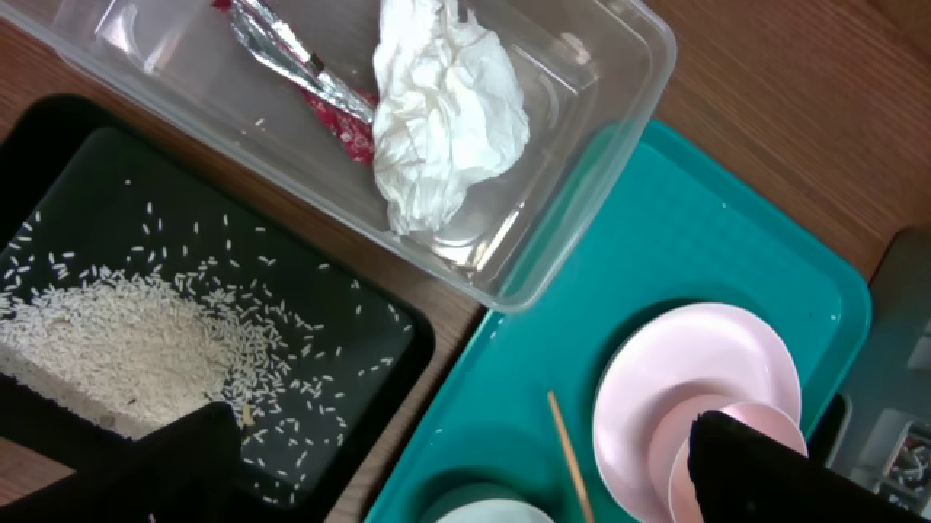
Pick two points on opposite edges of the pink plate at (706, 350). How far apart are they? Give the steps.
True size ≈ 18.3 cm
Opposite edges: (598, 467), (774, 333)
Size in pixels = √((774 − 598)² + (467 − 333)²) = 221 px
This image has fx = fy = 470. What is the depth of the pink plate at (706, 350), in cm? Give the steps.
Depth = focal length × true size ÷ size in pixels = 470 × 18.3 ÷ 221 = 38.9 cm
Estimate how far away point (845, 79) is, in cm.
40.8
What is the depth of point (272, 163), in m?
0.32
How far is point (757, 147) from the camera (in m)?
0.40
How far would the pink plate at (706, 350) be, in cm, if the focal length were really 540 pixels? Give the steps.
Depth = focal length × true size ÷ size in pixels = 540 × 18.3 ÷ 221 = 44.7 cm
